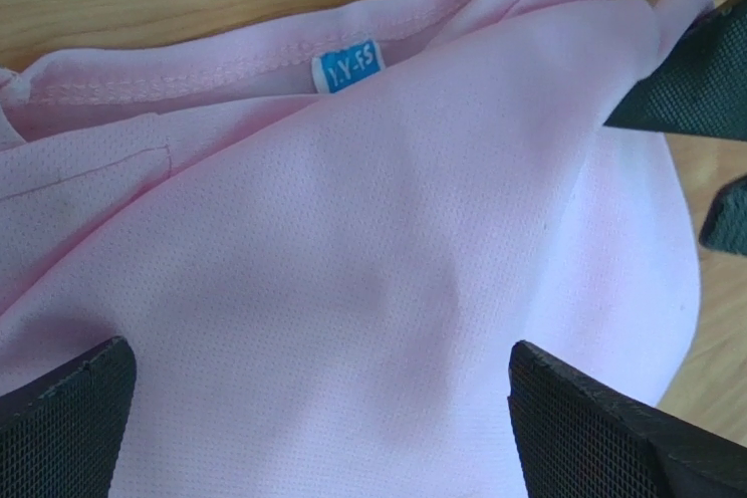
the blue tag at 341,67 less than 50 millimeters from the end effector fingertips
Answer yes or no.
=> no
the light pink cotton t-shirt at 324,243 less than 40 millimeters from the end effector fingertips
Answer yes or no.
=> yes
